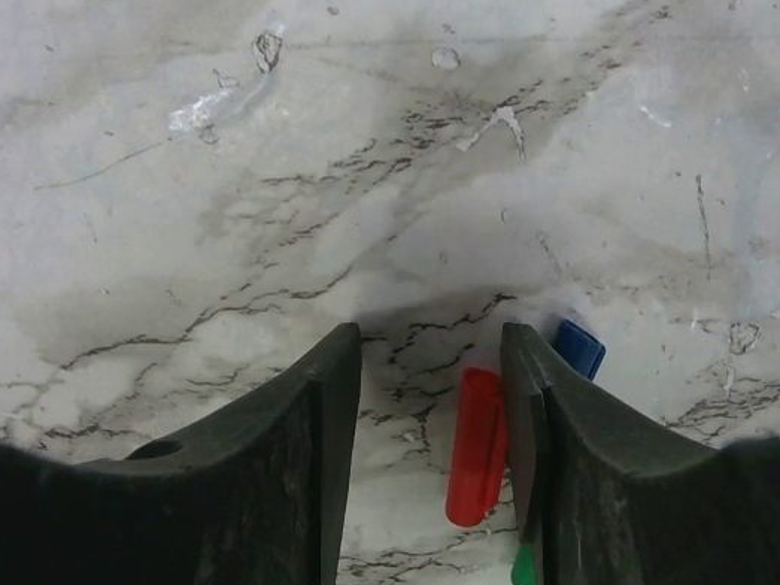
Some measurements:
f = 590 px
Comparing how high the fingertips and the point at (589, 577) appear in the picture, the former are higher.
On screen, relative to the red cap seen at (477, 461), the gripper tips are higher.
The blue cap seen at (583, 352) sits 3.9 cm from the gripper's fingertips.
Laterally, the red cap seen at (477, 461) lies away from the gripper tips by 1.1 cm right.
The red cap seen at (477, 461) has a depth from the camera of 15.4 cm.
